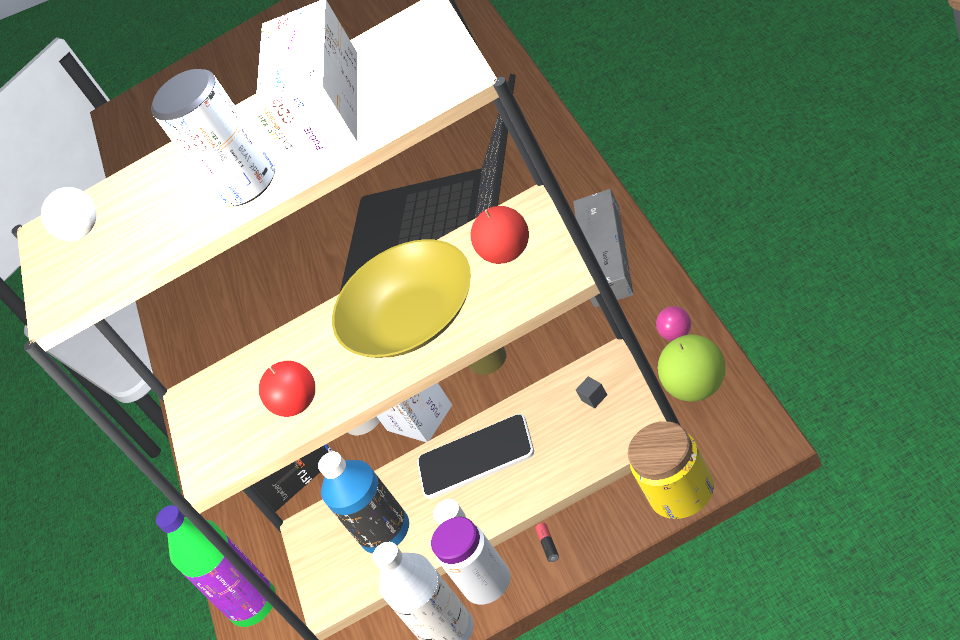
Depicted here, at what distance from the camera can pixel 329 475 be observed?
173.4 cm

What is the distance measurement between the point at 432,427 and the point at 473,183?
0.45 metres

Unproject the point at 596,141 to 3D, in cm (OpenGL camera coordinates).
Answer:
(26.1, 40.0, -331.8)

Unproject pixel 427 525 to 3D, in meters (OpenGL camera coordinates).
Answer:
(-0.064, -0.252, -1.818)

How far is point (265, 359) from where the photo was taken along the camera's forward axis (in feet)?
5.55

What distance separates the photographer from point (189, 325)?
2.29 metres

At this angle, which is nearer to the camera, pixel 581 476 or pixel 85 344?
pixel 581 476

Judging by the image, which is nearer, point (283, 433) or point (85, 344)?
point (283, 433)

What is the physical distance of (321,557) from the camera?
185.2cm

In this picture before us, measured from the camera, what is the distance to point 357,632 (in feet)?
5.82

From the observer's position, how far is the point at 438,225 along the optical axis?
2185 millimetres

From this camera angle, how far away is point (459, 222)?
217.0cm

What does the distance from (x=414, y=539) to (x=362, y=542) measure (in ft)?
0.21

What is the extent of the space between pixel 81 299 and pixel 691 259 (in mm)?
1755

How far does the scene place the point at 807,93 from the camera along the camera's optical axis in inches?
123.82

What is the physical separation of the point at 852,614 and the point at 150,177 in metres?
1.38

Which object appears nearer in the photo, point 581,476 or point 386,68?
point 386,68
